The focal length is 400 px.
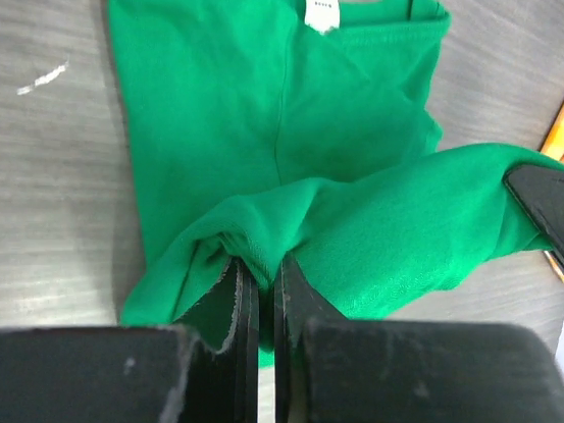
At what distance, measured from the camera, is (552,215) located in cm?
19.4

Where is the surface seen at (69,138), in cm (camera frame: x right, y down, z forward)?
(-9.5, -3.3, 17.5)

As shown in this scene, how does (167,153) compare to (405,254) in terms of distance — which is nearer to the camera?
(405,254)

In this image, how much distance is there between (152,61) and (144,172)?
0.174 feet

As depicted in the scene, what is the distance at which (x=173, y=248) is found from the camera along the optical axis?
161mm

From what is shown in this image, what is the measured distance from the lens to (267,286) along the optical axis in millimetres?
115

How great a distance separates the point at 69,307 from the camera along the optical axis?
0.19 m

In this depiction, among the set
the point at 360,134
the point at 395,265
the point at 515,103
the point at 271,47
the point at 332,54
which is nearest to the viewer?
the point at 395,265

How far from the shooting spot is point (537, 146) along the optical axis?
1.430 feet

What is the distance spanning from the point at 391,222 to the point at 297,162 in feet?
0.29

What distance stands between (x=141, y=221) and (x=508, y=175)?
7.32 inches

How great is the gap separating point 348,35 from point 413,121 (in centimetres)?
8.0

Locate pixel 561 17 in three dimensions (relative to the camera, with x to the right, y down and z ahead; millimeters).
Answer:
(287, -199, 412)

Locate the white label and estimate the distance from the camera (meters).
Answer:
(320,9), 0.227 meters

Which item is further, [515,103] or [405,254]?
[515,103]

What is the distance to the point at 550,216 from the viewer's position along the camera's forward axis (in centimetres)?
19.5

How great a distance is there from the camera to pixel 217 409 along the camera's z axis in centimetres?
5.6

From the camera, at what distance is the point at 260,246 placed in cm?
12.7
